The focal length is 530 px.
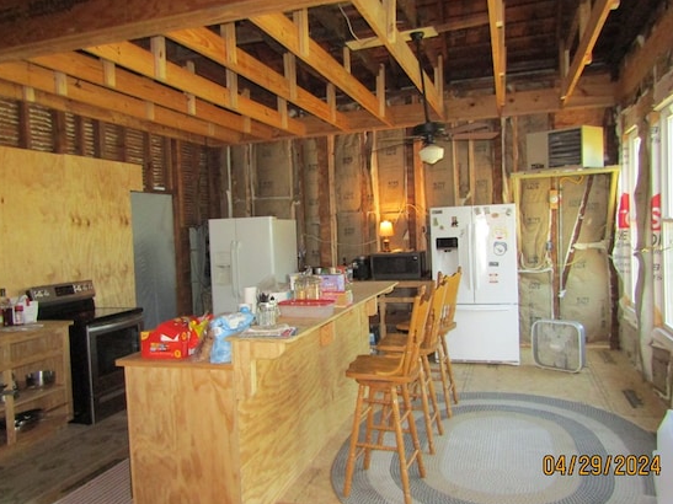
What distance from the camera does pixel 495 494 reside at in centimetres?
289

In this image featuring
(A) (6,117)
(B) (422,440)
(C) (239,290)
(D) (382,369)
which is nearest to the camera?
(D) (382,369)

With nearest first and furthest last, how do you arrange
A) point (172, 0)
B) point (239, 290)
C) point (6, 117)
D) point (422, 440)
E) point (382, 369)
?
point (172, 0)
point (382, 369)
point (422, 440)
point (6, 117)
point (239, 290)

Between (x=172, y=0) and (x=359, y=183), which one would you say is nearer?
(x=172, y=0)

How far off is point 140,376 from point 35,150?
2864 millimetres

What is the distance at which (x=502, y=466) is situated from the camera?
10.6ft

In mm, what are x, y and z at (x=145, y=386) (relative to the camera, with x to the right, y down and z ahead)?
(-956, 675, 2628)

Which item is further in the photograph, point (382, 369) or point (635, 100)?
point (635, 100)

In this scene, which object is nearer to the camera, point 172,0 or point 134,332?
point 172,0

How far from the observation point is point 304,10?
335cm

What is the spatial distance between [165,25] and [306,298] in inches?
67.2

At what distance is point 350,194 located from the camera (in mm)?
6640

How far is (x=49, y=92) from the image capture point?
13.9ft

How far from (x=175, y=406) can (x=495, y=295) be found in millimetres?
3826

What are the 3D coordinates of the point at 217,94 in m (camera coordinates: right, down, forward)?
(-1.02, -1.35, 4.51)

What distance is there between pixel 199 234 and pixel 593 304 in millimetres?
4660

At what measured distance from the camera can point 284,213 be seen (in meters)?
6.88

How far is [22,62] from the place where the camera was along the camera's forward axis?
3.68 m

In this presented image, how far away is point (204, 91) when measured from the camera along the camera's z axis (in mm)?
4363

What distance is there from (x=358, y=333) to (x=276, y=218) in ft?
8.29

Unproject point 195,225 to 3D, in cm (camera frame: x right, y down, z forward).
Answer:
(-180, -33, 668)

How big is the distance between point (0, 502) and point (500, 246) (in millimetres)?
4645

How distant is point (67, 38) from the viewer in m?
2.68
